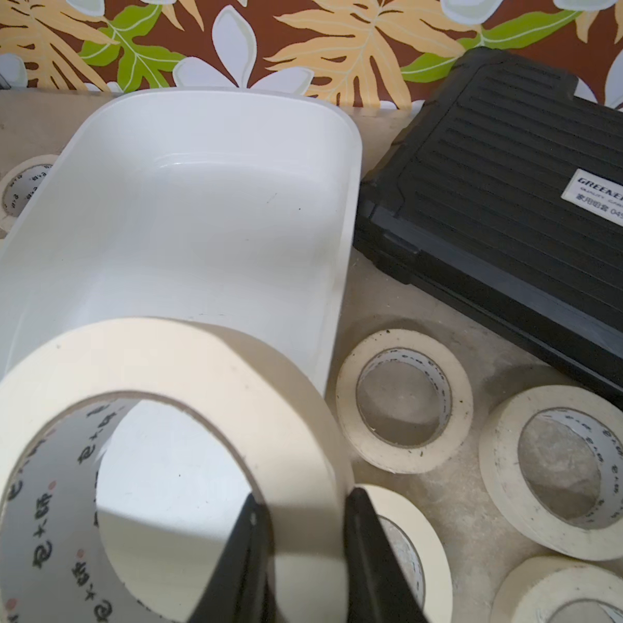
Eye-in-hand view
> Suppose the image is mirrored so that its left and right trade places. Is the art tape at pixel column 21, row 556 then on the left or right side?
right
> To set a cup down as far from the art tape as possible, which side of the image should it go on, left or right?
right
